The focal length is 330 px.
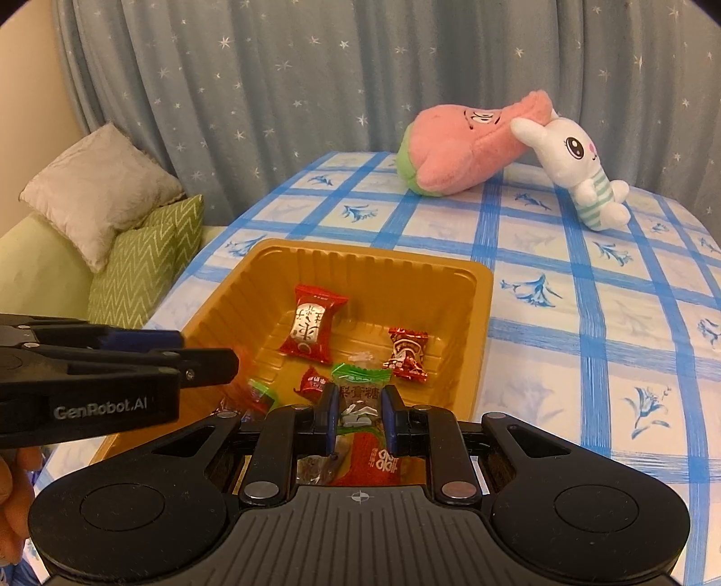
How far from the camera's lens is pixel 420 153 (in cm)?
40.5

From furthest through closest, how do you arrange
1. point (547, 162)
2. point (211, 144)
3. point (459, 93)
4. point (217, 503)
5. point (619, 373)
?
point (211, 144), point (459, 93), point (547, 162), point (619, 373), point (217, 503)

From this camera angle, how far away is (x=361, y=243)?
402 mm

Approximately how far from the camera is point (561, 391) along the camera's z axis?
230mm

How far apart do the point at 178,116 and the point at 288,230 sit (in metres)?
0.740

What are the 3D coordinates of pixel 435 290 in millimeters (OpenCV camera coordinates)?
(61, -17, 268)

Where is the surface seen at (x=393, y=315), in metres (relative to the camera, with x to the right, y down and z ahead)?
(0.029, 0.003, 0.295)

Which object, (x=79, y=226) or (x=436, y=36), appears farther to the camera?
(x=79, y=226)

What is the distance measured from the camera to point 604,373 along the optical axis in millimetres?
230

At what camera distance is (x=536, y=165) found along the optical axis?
0.539 m

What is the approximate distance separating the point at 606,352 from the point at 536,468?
261 mm

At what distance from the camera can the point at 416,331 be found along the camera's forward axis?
294 mm

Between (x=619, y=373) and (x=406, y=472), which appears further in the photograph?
(x=619, y=373)

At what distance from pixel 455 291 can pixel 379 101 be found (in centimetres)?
56.3

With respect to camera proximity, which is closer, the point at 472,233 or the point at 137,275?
the point at 472,233

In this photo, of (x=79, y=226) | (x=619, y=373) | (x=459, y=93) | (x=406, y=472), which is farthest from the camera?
(x=79, y=226)

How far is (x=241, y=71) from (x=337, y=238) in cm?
58.9

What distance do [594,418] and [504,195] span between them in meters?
0.365

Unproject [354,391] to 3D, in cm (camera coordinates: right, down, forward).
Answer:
(-0.2, 3.3, 13.7)

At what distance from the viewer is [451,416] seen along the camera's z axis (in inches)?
3.51

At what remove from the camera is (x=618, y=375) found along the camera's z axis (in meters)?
0.225

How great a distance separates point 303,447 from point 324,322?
0.639 ft

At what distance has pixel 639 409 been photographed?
19.8 centimetres
